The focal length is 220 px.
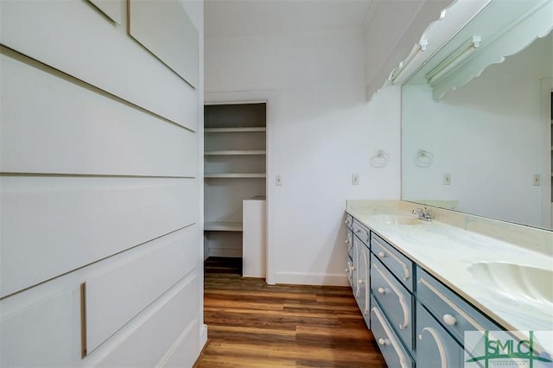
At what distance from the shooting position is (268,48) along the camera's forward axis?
2.44 metres

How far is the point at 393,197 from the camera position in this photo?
7.73 ft

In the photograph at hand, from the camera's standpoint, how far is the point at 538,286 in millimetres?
810

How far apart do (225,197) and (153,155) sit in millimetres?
2282

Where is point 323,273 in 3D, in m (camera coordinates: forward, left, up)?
(2.43, -0.52, -0.99)

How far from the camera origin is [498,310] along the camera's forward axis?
0.56 metres

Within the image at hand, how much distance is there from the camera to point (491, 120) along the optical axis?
137 centimetres

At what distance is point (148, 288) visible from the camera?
3.13ft

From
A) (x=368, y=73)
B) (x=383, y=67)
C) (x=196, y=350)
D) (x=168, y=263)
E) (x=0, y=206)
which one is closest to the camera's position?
(x=0, y=206)

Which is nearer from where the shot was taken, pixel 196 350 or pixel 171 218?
pixel 171 218

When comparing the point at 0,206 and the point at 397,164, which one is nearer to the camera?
the point at 0,206

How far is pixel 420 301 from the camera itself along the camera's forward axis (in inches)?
35.2

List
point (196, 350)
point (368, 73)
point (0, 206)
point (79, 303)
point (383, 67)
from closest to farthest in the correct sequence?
point (0, 206)
point (79, 303)
point (196, 350)
point (383, 67)
point (368, 73)

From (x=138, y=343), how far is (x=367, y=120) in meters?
2.51

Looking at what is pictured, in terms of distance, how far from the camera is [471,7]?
1.24 metres

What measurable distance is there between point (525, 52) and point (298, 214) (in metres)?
1.95

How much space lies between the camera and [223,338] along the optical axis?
1.61 meters

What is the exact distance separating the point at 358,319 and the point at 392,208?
114 cm

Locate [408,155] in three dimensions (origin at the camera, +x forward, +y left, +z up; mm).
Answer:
(2248, -1349, 296)

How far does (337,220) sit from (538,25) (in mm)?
1869

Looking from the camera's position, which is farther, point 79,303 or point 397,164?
point 397,164

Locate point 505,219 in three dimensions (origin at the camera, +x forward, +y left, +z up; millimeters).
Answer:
(1205, -1254, -197)

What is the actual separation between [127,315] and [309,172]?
1.94m
